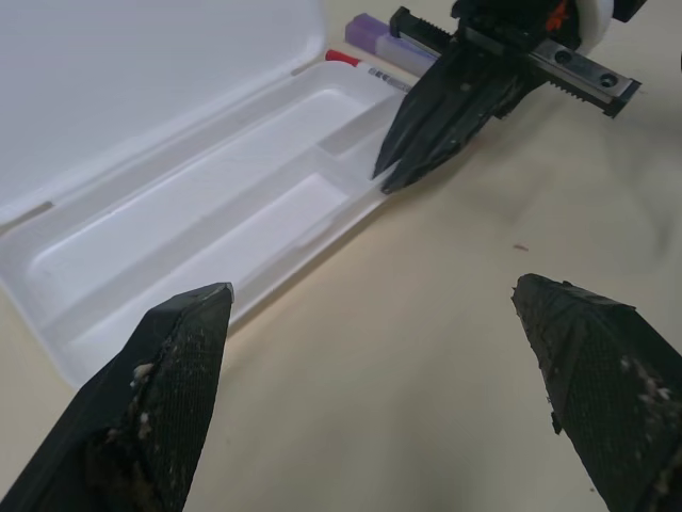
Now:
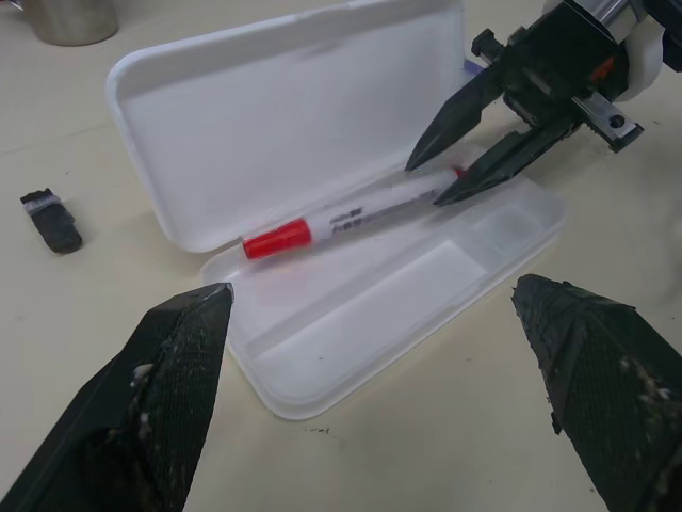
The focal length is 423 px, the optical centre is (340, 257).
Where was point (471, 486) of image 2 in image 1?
out of view
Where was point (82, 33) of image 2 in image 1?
out of view
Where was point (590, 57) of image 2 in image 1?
moved
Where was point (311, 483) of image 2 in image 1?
out of view
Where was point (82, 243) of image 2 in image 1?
out of view
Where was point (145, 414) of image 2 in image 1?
on the gripper
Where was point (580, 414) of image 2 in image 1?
on the gripper
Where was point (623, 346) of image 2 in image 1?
on the gripper
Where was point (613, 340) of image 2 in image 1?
on the gripper
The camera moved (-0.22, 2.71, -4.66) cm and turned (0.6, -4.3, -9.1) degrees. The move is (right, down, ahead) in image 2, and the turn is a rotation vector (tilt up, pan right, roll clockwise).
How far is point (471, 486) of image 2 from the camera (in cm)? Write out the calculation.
In image 1: out of view, so can't triangulate
Depth ≈ 15.4 cm
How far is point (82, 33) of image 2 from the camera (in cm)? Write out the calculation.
In image 1: out of view, so can't triangulate
Depth ≈ 36.2 cm
